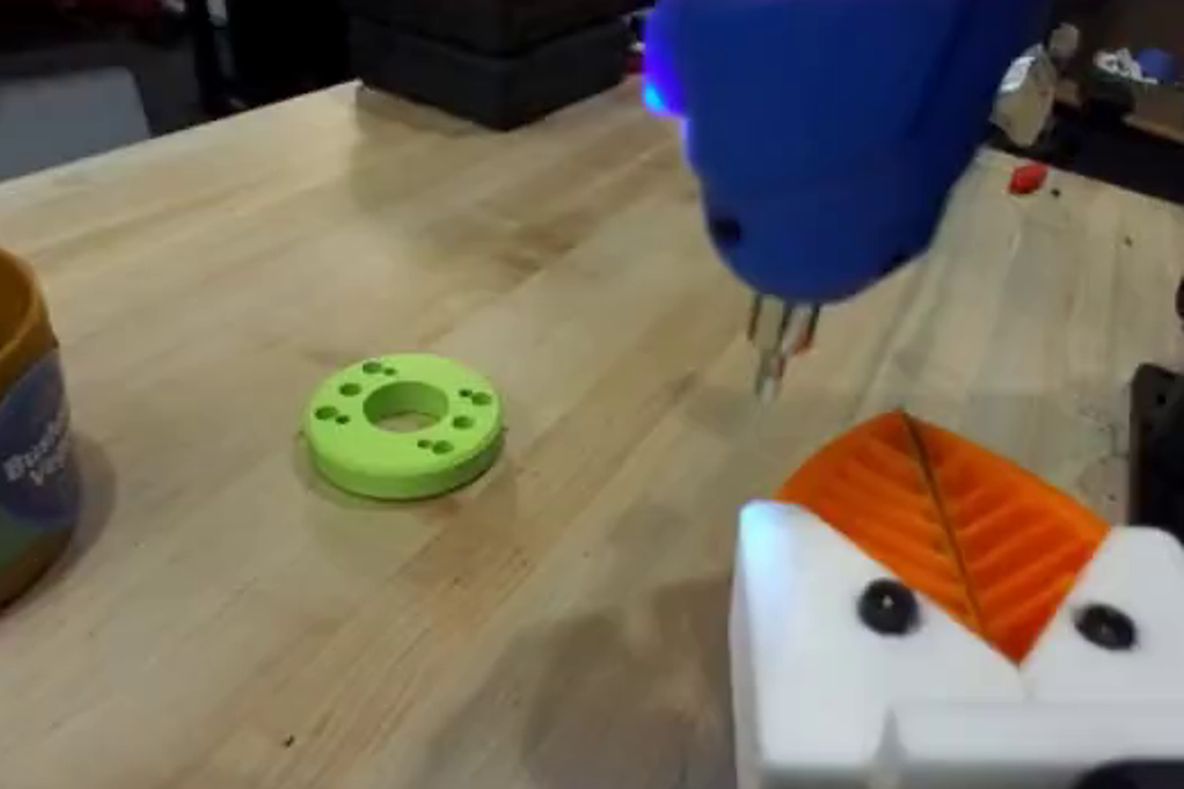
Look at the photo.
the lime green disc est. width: 8.6 cm
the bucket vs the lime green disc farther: the lime green disc
